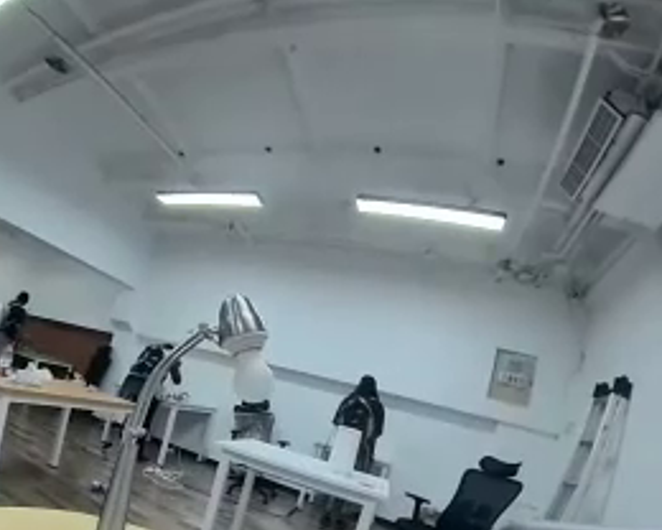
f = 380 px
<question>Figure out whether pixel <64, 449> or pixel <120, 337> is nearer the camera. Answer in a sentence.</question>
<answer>In the depth comparison of pixel <120, 337> and pixel <64, 449>, the closer one is pixel <64, 449>.</answer>
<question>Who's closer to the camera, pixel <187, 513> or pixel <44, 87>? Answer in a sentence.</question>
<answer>Of pixel <44, 87> and pixel <187, 513>, the one nearer the lens is pixel <187, 513>.</answer>
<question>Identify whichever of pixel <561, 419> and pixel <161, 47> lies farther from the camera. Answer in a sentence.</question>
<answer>Of pixel <561, 419> and pixel <161, 47>, the one sitting further away is pixel <561, 419>.</answer>
